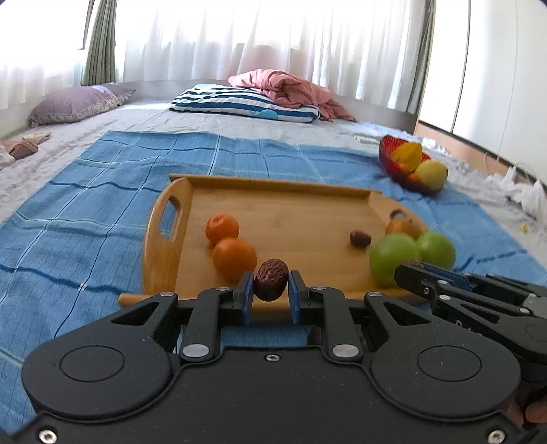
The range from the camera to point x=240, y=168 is 497mm.
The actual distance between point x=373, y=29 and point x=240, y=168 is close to 1745mm.
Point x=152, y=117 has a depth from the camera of 923mm.
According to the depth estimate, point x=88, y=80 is 1101mm from the camera.
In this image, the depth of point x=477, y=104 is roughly 1019mm.
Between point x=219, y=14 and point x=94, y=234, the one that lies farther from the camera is point x=219, y=14.
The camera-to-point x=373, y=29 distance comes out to 1390mm.
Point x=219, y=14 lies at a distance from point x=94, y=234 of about 1665mm.
